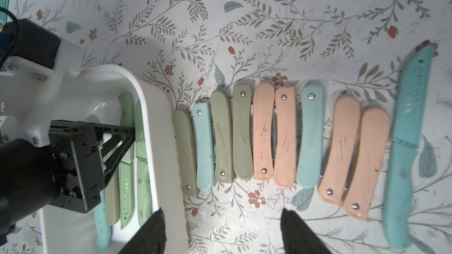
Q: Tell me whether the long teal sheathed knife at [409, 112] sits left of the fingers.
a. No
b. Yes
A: a.
